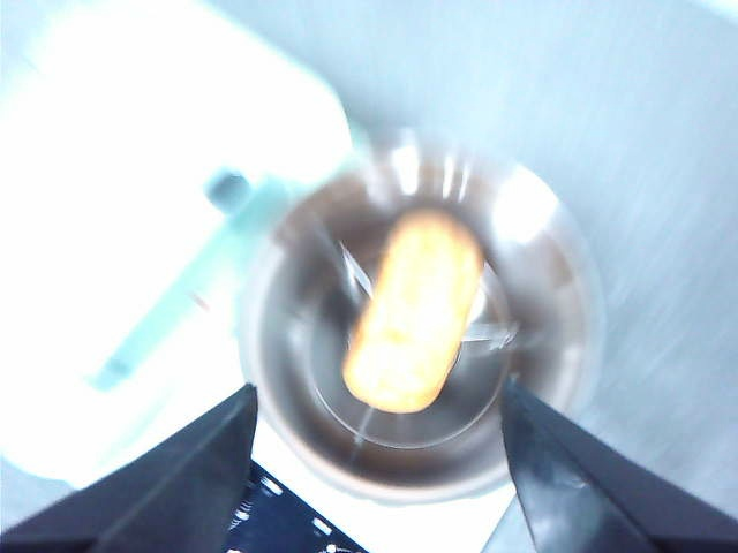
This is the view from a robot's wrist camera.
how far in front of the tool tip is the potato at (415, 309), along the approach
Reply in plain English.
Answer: Approx. 9.9 cm.
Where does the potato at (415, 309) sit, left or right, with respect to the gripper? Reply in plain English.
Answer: Right, no doubt.
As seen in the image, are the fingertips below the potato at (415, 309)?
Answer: Yes.
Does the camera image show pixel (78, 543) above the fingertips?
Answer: No.
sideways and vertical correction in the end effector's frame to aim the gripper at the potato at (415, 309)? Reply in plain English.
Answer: Move 1.6 cm right and 2.3 cm down.
